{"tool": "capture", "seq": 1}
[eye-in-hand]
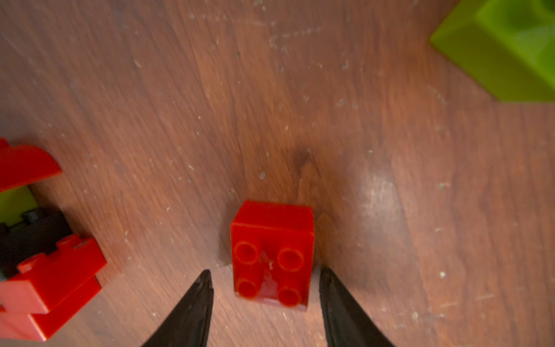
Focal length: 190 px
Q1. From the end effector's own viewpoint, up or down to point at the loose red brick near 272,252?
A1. up

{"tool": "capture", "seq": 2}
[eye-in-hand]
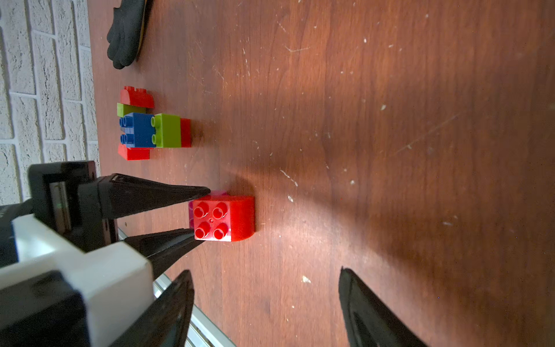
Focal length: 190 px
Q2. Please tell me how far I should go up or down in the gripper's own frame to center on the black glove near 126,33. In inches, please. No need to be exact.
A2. up 5

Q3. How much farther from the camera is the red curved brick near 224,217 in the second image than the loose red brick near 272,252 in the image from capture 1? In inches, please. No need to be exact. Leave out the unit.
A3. 3

